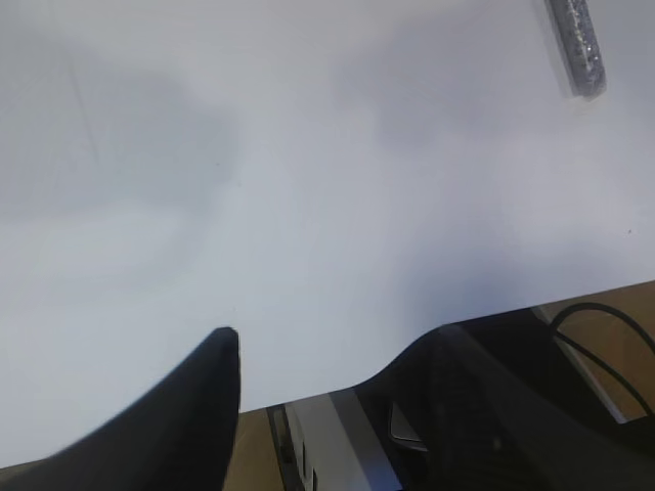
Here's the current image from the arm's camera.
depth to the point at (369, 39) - 23.9 cm
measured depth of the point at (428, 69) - 24.7 cm
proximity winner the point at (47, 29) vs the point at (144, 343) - The point at (47, 29)
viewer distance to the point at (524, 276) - 28.3 cm
